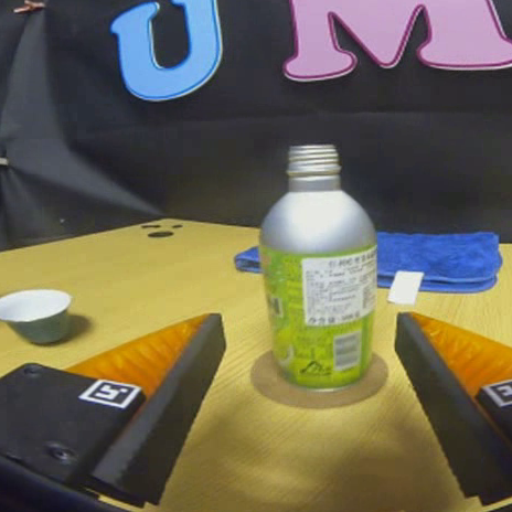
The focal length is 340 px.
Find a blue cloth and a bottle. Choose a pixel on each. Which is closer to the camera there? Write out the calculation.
Blue cloth: at (456, 258), depth ≈ 39.0 cm
Bottle: at (319, 231), depth ≈ 16.1 cm
Compare the depths: 16.1 < 39.0
Closer: bottle
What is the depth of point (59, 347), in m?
0.21
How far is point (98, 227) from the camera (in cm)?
70.6
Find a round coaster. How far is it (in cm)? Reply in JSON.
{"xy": [309, 400], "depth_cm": 18.5}
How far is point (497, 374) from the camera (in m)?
0.08
